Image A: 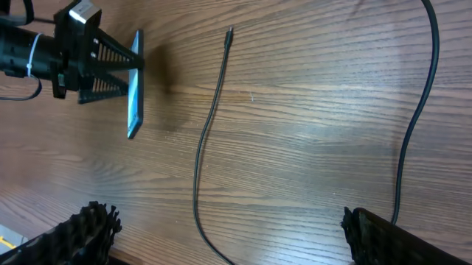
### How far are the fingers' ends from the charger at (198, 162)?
31.5 centimeters

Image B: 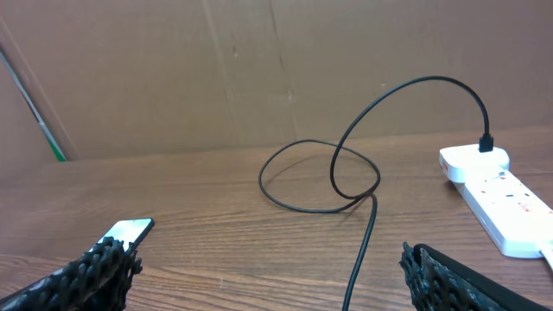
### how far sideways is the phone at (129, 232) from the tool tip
left: 23.1 centimeters

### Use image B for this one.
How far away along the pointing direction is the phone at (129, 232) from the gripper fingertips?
27.8 centimeters

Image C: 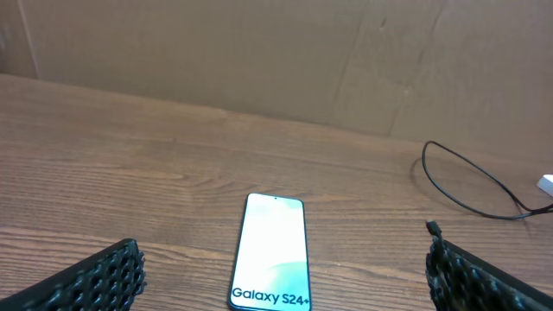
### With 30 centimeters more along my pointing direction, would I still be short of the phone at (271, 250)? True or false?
false

